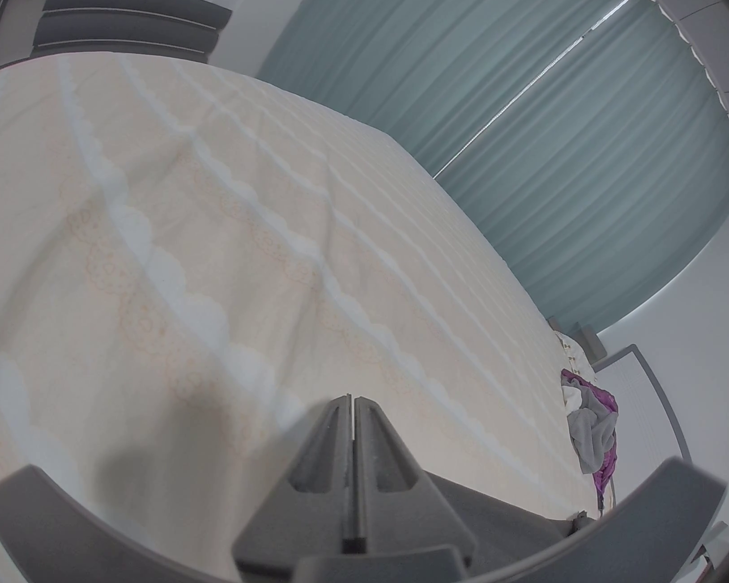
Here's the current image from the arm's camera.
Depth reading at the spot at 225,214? 11.6 centimeters
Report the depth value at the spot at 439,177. 131.7 centimeters
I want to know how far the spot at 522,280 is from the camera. 142.5 centimeters
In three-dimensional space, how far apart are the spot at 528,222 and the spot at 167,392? 167.9 centimeters
